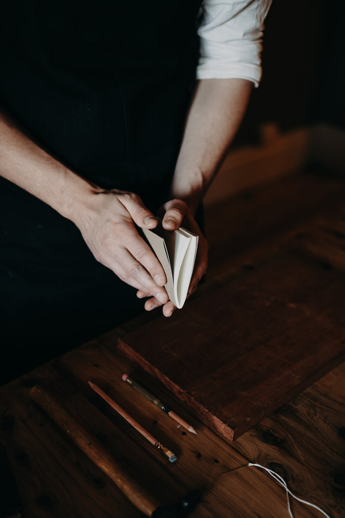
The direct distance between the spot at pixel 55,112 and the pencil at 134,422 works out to 502 millimeters.
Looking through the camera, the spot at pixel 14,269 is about 1149 millimeters away.
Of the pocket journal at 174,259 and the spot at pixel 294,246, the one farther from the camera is the spot at pixel 294,246.
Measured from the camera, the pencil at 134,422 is 880 millimeters away.
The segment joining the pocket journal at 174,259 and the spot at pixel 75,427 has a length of 282 millimeters.
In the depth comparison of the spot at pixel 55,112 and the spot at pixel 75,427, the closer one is the spot at pixel 75,427.
